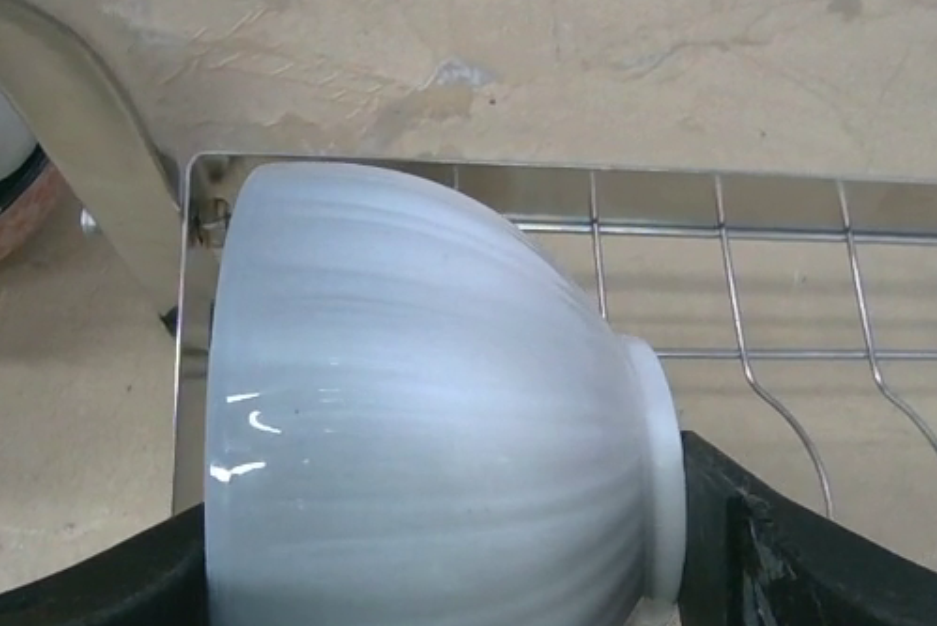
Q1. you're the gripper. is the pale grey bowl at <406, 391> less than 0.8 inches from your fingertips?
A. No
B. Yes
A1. A. No

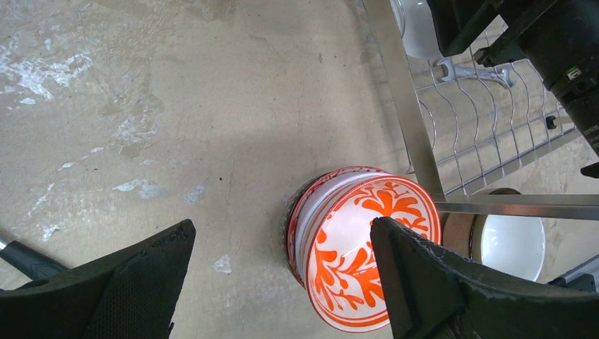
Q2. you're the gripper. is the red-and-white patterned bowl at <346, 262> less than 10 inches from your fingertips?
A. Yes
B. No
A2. A. Yes

